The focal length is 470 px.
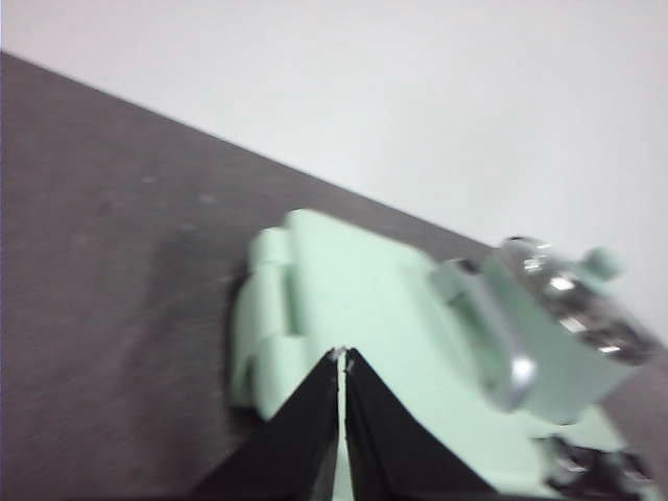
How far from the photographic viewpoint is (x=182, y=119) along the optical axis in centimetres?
68.1

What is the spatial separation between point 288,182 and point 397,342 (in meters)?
0.42

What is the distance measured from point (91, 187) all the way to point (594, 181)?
0.84 meters

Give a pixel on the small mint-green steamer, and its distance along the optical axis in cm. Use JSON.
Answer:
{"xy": [564, 355], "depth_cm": 37.7}

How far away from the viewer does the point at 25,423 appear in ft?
0.84

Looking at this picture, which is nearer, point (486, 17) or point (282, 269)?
point (282, 269)

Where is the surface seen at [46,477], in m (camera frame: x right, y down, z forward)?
(-0.150, 0.116, 0.241)

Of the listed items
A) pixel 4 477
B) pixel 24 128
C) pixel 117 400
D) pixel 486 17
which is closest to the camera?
pixel 4 477

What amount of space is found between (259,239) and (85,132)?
0.29 metres

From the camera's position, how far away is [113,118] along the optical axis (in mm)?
589

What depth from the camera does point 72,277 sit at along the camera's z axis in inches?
13.92

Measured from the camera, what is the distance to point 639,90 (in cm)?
79.9

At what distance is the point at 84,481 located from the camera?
248 mm

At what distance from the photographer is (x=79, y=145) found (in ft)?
1.65

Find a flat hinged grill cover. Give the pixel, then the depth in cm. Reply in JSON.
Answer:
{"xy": [344, 303], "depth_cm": 33.9}

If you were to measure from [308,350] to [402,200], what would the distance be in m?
0.58

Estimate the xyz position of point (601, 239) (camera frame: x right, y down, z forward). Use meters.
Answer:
(0.537, -0.023, 0.985)

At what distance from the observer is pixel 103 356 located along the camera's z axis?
31.3 centimetres

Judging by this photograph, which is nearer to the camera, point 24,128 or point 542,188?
point 24,128
